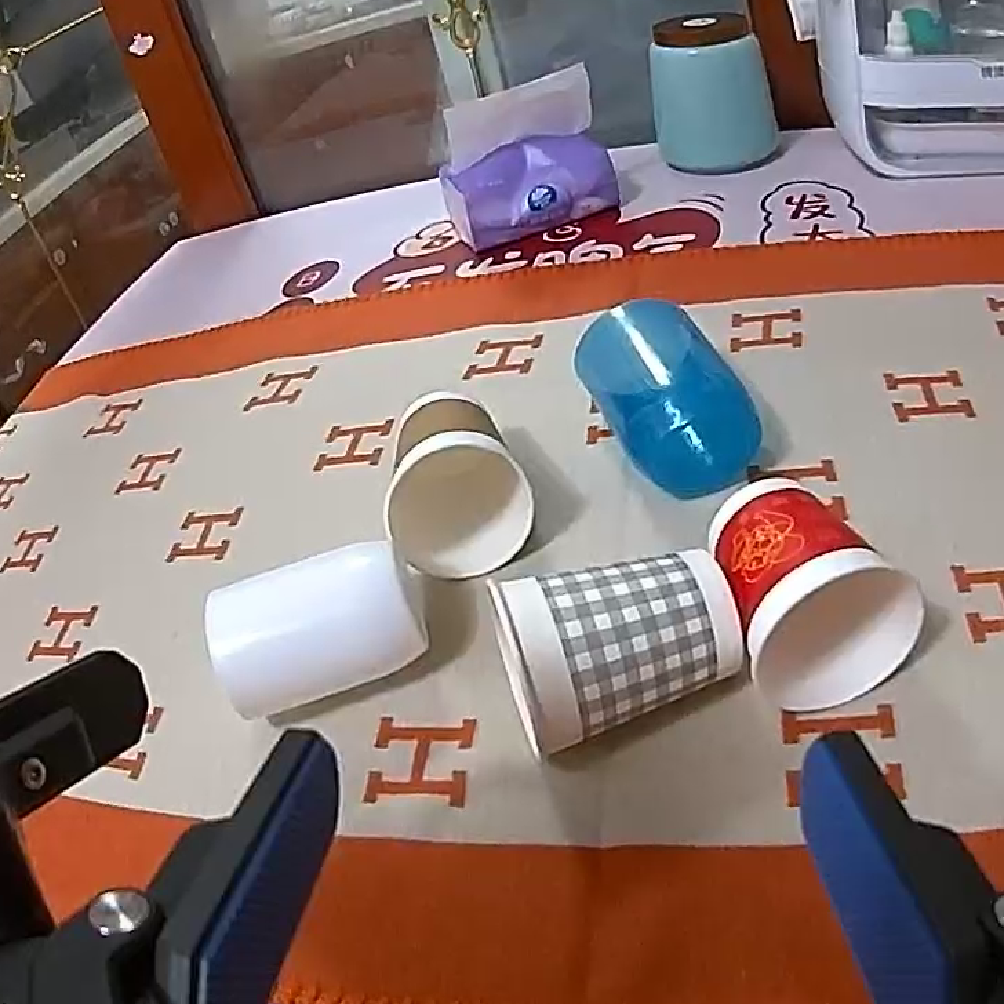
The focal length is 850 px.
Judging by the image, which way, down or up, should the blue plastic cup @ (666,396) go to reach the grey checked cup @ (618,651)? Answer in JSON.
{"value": "down"}

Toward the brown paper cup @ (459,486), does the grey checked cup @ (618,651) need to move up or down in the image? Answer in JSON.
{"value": "up"}

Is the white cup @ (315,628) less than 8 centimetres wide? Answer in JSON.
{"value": true}

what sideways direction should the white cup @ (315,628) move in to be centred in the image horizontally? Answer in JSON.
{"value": "right"}

